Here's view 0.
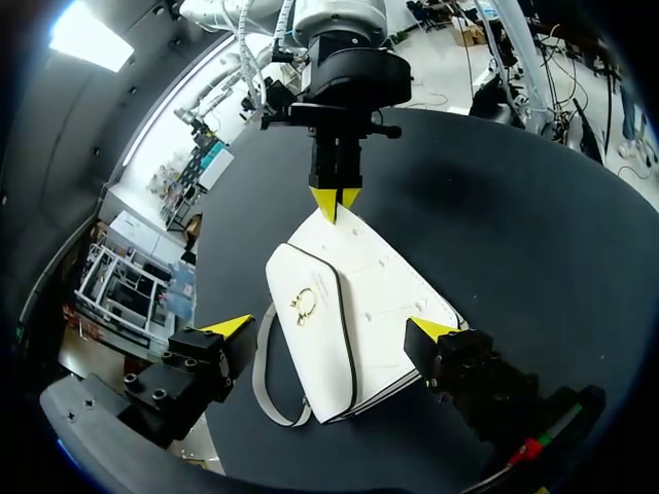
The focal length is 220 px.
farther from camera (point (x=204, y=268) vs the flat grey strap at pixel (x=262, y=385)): Point (x=204, y=268)
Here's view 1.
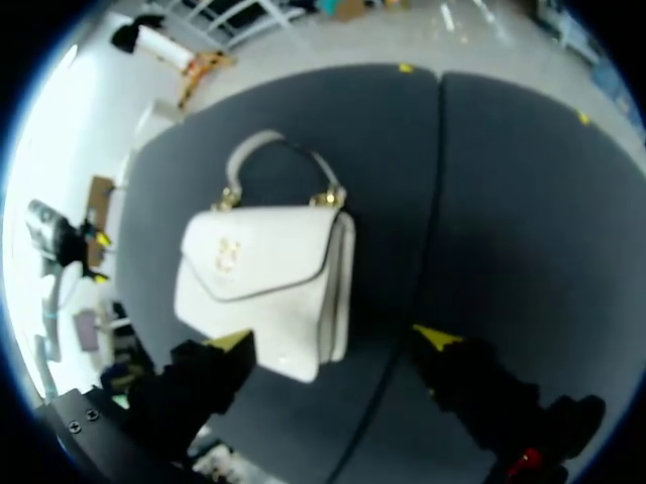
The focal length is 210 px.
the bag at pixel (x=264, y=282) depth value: 15.8 cm
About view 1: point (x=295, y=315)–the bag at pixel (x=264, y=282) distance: 3.4 cm
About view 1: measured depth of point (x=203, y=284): 18.3 cm
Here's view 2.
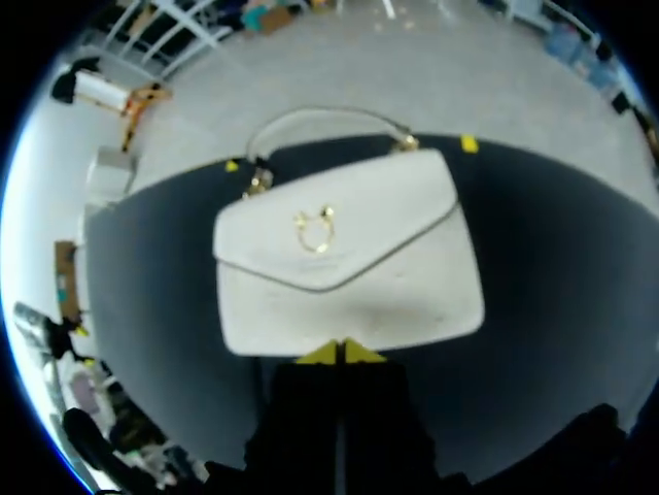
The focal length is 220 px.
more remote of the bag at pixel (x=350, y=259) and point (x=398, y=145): Point (x=398, y=145)
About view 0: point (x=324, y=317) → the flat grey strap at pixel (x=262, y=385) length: 17.0 cm
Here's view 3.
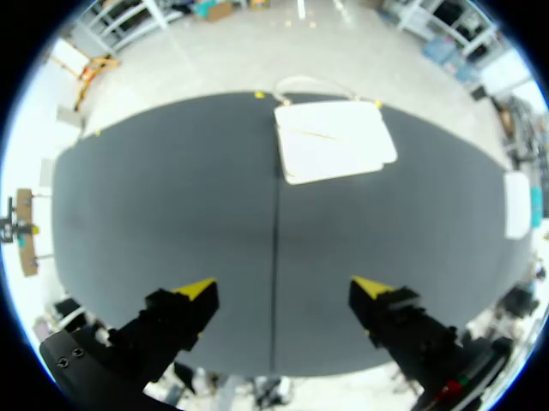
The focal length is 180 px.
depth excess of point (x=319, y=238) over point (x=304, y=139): 5.9 cm
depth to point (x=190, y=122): 32.4 cm
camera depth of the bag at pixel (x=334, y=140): 26.5 cm
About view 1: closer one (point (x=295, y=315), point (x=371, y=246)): Point (x=295, y=315)
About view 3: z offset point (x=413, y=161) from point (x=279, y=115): 5.8 cm
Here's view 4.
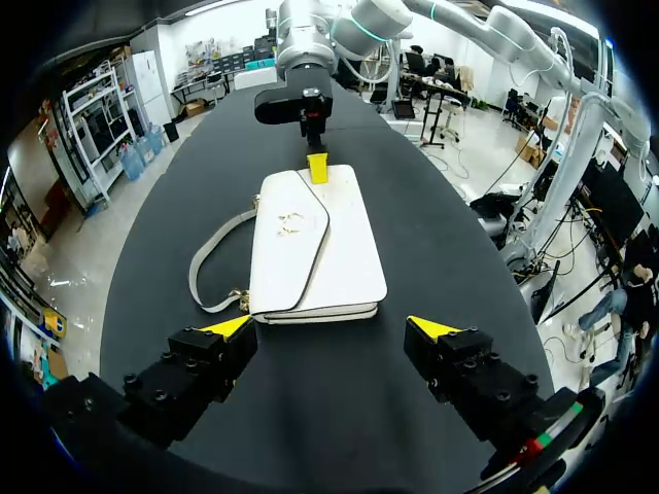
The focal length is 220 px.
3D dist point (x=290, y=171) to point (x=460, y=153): 265.3 cm
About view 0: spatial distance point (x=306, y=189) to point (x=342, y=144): 22.6 cm
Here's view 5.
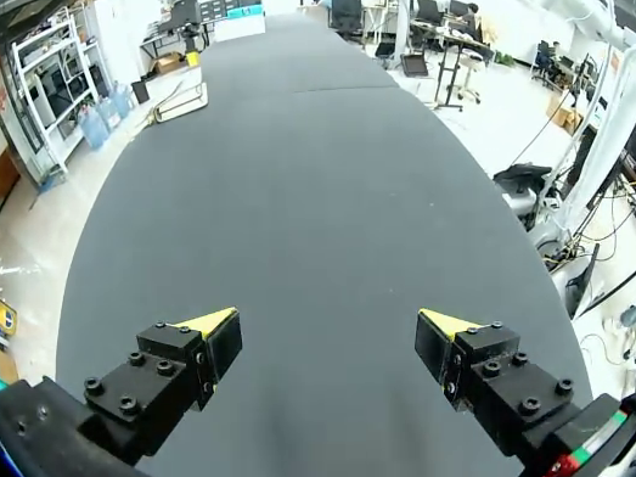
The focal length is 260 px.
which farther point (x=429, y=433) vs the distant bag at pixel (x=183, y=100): The distant bag at pixel (x=183, y=100)
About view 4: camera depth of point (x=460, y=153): 212.8 cm
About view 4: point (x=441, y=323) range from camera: 22.8 cm
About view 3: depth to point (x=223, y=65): 106.5 cm
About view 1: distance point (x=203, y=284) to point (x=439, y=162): 25.2 cm
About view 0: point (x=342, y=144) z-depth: 19.6 cm
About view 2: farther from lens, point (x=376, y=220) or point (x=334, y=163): Point (x=334, y=163)
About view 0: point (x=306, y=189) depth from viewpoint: 41.4 cm
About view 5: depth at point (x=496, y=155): 165.8 cm
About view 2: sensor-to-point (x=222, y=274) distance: 16.3 cm
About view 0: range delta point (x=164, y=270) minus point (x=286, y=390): 320.8 cm
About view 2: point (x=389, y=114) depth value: 19.4 cm
